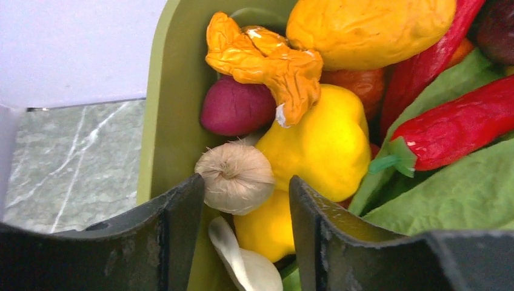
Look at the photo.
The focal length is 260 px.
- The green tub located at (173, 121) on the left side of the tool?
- yes
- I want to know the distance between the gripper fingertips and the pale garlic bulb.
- 0.006 metres
